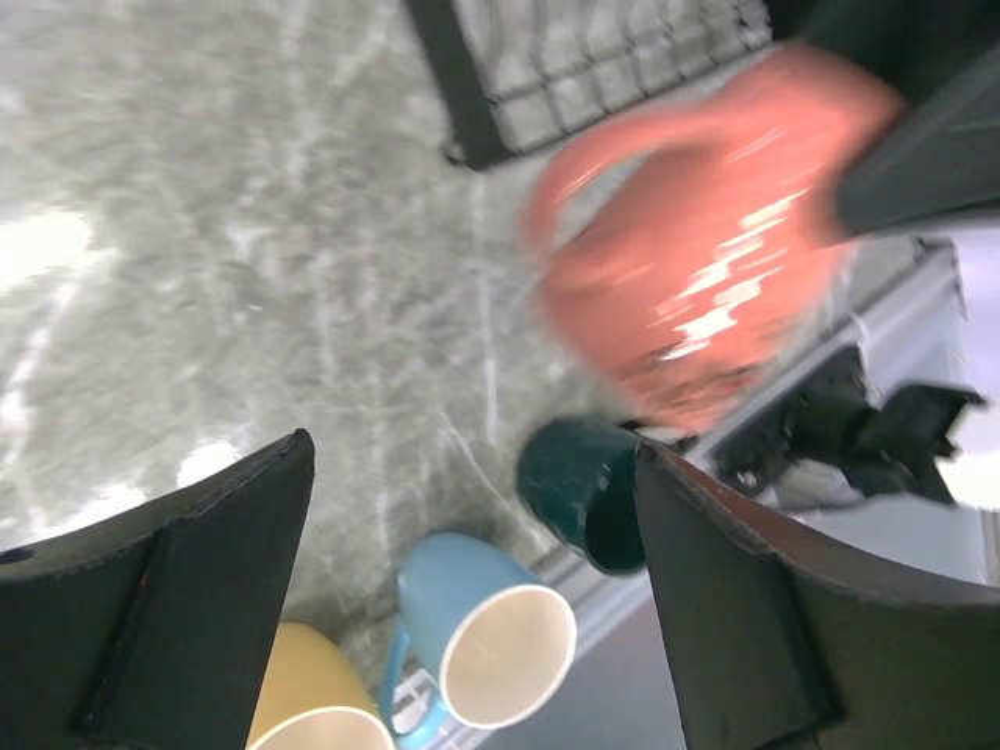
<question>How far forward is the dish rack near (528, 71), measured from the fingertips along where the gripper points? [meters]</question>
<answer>0.308 meters</answer>
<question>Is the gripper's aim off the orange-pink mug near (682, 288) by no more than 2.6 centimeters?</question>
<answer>No</answer>
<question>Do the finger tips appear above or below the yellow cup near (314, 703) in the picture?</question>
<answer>Above</answer>
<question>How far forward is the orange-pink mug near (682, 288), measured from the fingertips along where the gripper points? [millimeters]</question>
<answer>29 millimeters</answer>
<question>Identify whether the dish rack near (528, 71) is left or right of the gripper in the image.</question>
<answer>Right</answer>
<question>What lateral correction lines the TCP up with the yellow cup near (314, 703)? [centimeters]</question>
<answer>Left 7.9 centimeters</answer>
